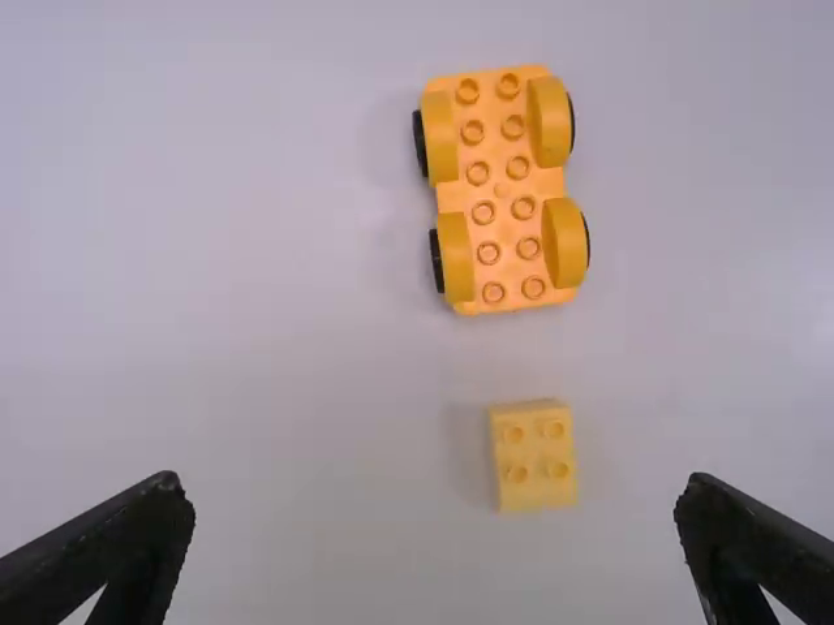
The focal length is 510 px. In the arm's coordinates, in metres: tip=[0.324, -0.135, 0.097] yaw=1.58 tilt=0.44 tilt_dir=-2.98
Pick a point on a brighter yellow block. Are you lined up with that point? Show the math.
Brighter yellow block: pixel (531, 430)
Spot straight below the gripper: (452, 390)
Offset right in the image ≈ 0.032 m
Offset up in the image ≈ -0.013 m
Image right, in the arm's axes = (cos(yaw), sin(yaw)) = (cos(1.58), sin(1.58)) = (-0.009, 1.000)
Image up, in the arm's axes = (-sin(yaw), cos(yaw)) = (-1.000, -0.009)
Move = offset right × image right + offset up × image up = 0.032 × (-0.009, 1.000) + (-0.013) × (-1.000, -0.009) = (0.013, 0.032) m
Target = tip + move = (0.324, -0.135) + (0.013, 0.032) = (0.337, -0.103) m
Length of the move = √(0.013² + 0.032²) = 0.035 m
Lined up (within 0.02 m)? 0.035 ≥ 0.02, so no
